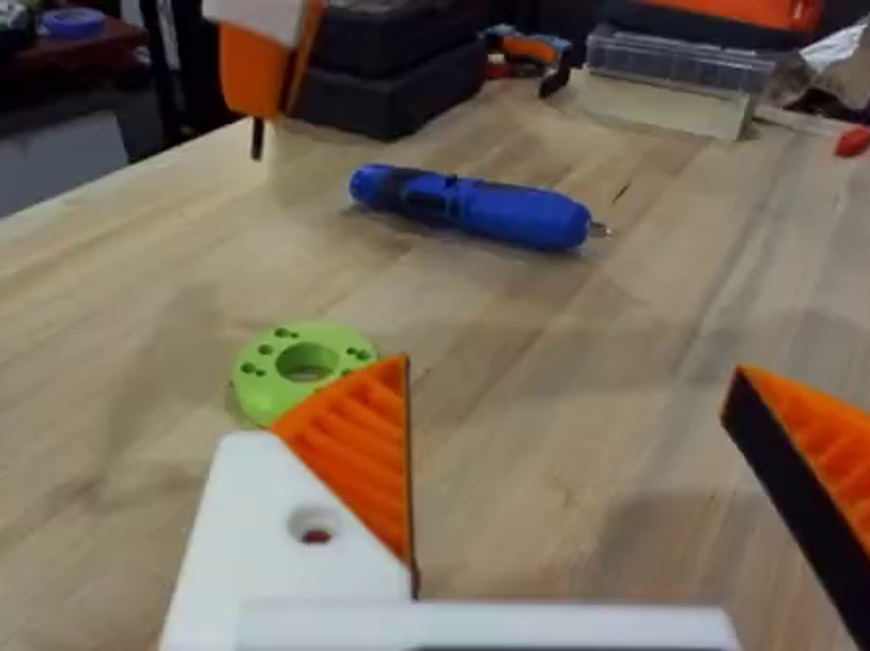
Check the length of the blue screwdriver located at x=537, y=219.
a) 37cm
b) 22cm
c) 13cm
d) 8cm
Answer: b) 22cm
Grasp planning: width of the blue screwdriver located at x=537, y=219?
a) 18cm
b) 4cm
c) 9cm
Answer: b) 4cm
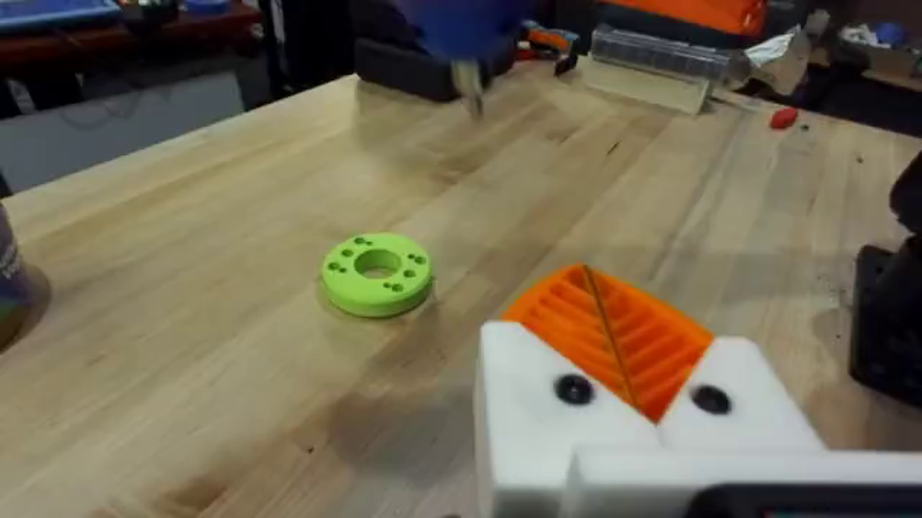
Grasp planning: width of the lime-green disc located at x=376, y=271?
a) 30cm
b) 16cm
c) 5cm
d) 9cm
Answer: d) 9cm
